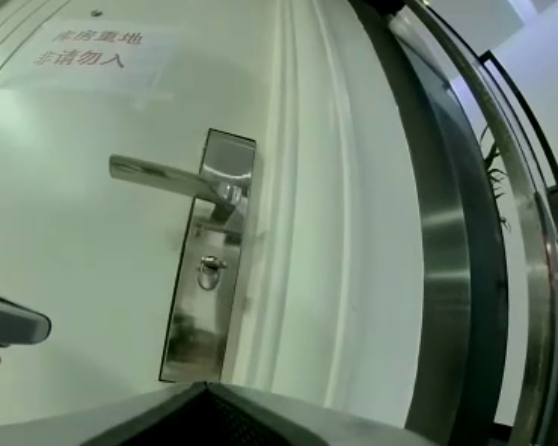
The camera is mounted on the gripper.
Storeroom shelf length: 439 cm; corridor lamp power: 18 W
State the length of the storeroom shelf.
The storeroom shelf is 439 cm long.
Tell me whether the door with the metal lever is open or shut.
The door is shut.
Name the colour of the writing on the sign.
Red
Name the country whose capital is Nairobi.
Nairobi is the capital of Kenya.
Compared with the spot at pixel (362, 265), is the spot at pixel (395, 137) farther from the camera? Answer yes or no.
Yes.
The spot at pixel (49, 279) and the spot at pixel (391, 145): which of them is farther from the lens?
The spot at pixel (391, 145).
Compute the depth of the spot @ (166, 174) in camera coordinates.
0.196 m.
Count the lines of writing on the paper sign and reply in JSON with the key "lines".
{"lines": 2}
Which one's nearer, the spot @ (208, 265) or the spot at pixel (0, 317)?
The spot at pixel (0, 317).
